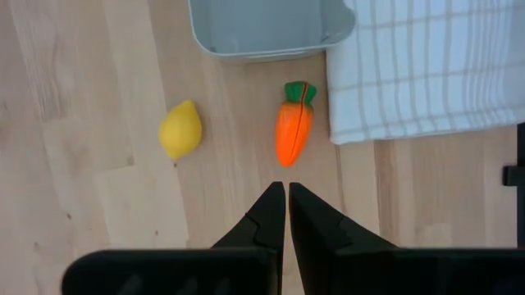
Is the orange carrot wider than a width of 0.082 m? No
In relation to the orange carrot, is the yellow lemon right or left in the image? Left
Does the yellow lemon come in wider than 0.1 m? No
